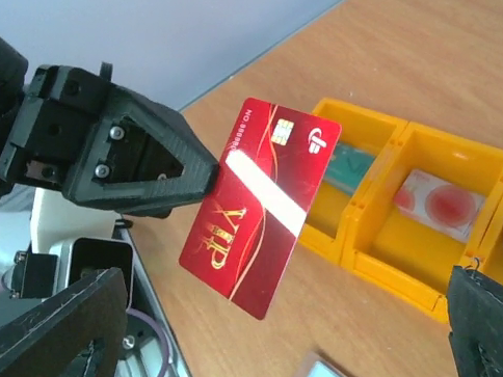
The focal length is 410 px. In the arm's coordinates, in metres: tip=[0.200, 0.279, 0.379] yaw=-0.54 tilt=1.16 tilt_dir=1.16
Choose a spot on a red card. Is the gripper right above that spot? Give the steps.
Red card: at (278, 154)
Where the gripper would land: below the picture
Gap right in the picture ≈ -0.015 m
Gap up in the picture ≈ 0.076 m
Picture right, in the arm's axes = (cos(yaw), sin(yaw)) = (cos(-0.54), sin(-0.54)) = (0.858, -0.514)
Picture up, in the arm's axes = (-sin(yaw), cos(yaw)) = (0.514, 0.858)
Move = gap right × picture right + gap up × picture up = -0.015 × (0.858, -0.514) + 0.076 × (0.514, 0.858) = (0.026, 0.073) m
New position = tip + move = (0.200, 0.279) + (0.026, 0.073) = (0.226, 0.352) m
Distance to move = √(0.026² + 0.073²) = 0.077 m
Lined up (within 0.02 m)? 0.077 ≥ 0.02, so no
